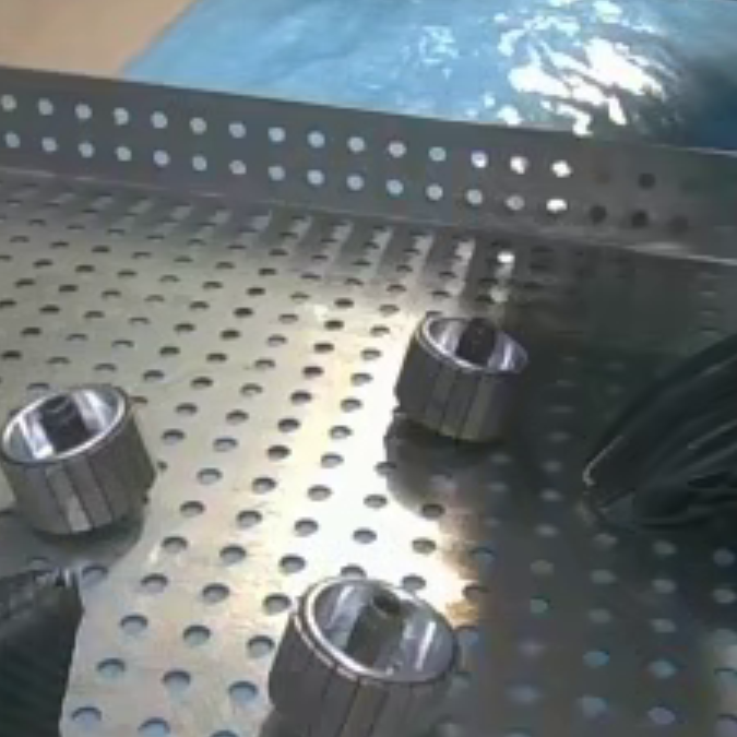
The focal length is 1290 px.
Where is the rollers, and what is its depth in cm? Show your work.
Position in the image: (365, 669)
Edges: (278, 644), (443, 699)
Size in the image = √((443 − 278)² + (699 − 644)²) = 174 px
Actual size ≈ 3.5 cm
Depth = focal length × actual size / size in the image = 1290 × 3.5 / 174 = 25.9 cm
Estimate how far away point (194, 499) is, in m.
0.330
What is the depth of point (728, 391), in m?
0.322
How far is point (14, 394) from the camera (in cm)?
36.7
